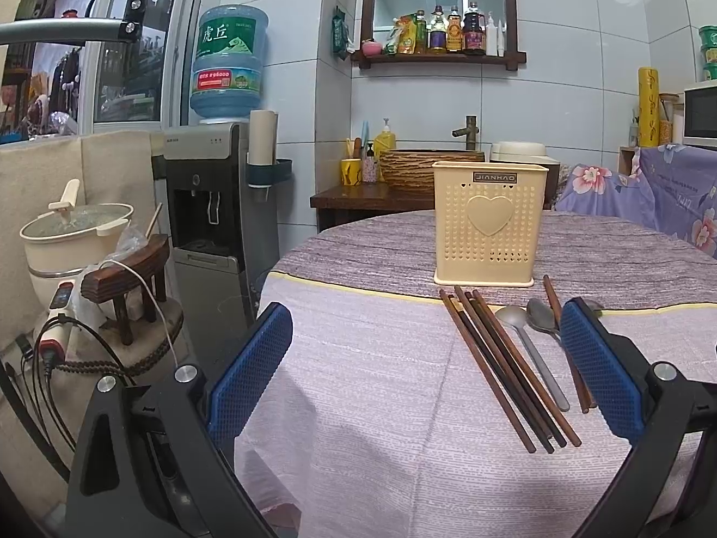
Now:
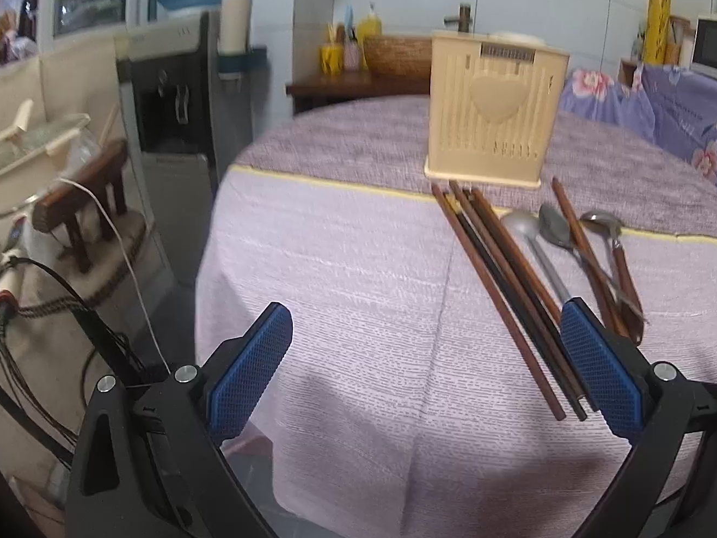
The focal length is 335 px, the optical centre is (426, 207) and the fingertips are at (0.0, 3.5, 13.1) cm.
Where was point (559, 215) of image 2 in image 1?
[546, 306]
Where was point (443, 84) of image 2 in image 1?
[444, 208]
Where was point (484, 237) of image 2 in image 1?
[479, 328]
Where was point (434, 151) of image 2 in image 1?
[441, 263]
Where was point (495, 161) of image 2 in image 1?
[492, 267]
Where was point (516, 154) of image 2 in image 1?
[509, 260]
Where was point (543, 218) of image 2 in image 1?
[530, 310]
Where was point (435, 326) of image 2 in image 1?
[438, 392]
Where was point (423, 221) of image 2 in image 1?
[432, 319]
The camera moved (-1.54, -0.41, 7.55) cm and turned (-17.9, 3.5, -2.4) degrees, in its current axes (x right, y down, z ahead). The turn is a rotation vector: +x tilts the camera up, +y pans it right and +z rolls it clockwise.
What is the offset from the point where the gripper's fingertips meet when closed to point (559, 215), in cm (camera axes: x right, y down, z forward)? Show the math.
Same point in image 1: (546, 306)
Lens distortion: small
Without the rotation = (546, 306) rotated by (17.9, -3.5, 2.4) degrees = (517, 202)
Shift in x = 517 − 559 = -42 px
Pixels from centre = 517 − 426 = 91 px
Depth = (focal length × move right − pixels from centre × move ahead) ÷ shift = (335 × (-1.54) − 91 × 7.55) ÷ (-42) = (-515.9 − 687.05) ÷ (-42) = -1202.95 ÷ (-42) = 28.6 cm
Right of the camera ≈ 12.1 cm
Down from the camera ≈ 0.7 cm
Offset = (right, down, depth) − fingertips = (12.1, 0.7, 28.6) − (0.0, 3.5, 13.1) = (12.1, -2.8, 15.5) cm
Between the fingers? no
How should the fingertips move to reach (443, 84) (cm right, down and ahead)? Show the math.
Same point in image 1: (444, 208)
Lens distortion: small
Without the rotation = (444, 208) rotated by (17.9, -3.5, 2.4) degrees = (426, 100)
Shift in x = 426 − 443 = -17 px
Pixels from centre = 426 − 426 = 0 px
Depth = (focal length × move right − pixels from centre × move ahead) ÷ shift = (335 × (-1.54) − 0 × 7.55) ÷ (-17) = (-515.9 − 0) ÷ (-17) = -515.9 ÷ (-17) = 30.3 cm
Right of the camera ≈ 1.7 cm
Down from the camera ≈ -11.7 cm
Offset = (right, down, depth) − fingertips = (1.7, -11.7, 30.3) − (0.0, 3.5, 13.1) = (1.7, -15.2, 17.2) cm
Between the fingers? no
